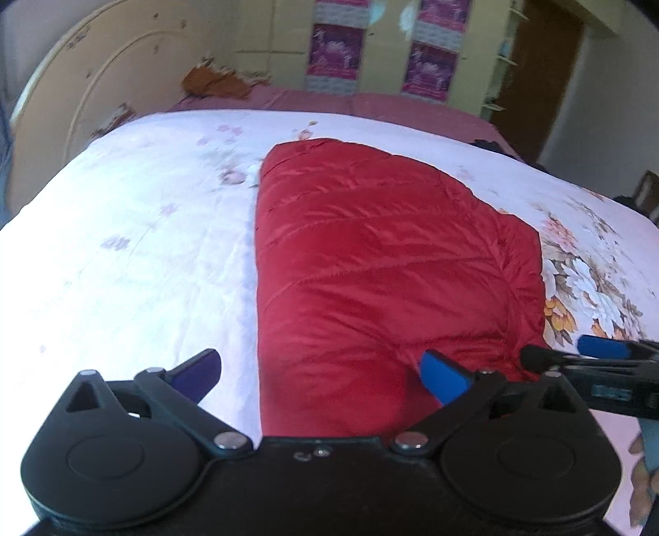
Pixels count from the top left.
### Pick the nearer of the surface at 113,78 and the surface at 527,64.
the surface at 113,78

### Along the viewing direction, how far away is the surface at 100,182 in inches?
approx. 12.1 in

### distance camera the surface at 197,130
Report lengths in inches.
approx. 16.5 in

### Tell me: the surface at 174,315 or the surface at 487,399, which is nearer the camera?
the surface at 487,399

